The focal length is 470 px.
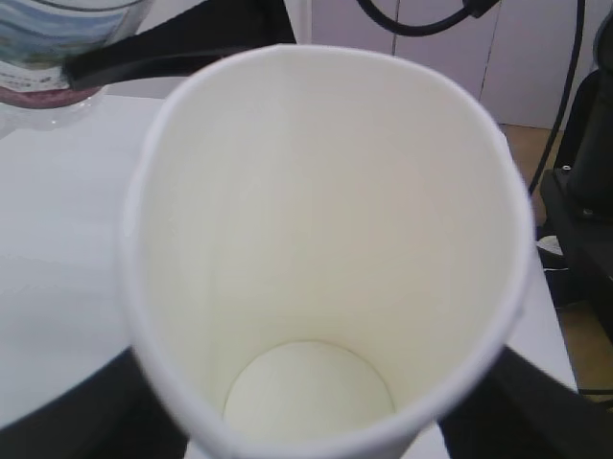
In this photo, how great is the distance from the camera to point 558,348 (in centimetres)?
34.0

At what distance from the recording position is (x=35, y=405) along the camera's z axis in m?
0.304

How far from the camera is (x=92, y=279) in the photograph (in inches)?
15.53

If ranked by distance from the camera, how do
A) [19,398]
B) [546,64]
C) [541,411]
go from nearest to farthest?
[541,411]
[19,398]
[546,64]

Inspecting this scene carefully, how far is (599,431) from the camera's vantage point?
6.6cm

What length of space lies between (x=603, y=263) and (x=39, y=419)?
16.33 inches

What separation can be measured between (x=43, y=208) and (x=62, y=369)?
8.42 inches

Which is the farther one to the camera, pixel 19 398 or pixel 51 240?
pixel 51 240

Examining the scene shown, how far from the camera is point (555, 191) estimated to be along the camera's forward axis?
454 millimetres

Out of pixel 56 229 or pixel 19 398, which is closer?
pixel 19 398

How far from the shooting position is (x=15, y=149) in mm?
577

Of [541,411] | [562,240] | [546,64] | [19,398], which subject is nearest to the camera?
[541,411]

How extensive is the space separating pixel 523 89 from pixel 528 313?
198.5 centimetres

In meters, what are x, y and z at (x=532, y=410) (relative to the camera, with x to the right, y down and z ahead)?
(0.032, 0.026, 0.069)

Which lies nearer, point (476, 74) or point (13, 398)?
point (13, 398)

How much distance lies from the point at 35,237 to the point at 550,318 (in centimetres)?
44.5

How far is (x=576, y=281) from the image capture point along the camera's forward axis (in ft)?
1.343

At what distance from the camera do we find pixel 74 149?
1.892 feet

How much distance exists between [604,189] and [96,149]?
21.33 inches

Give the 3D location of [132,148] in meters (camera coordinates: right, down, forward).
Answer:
(-0.213, -0.100, 0.578)

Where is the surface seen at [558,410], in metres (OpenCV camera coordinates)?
(0.036, 0.026, 0.069)

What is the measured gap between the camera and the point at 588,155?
0.413m

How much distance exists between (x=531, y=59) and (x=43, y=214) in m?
2.054
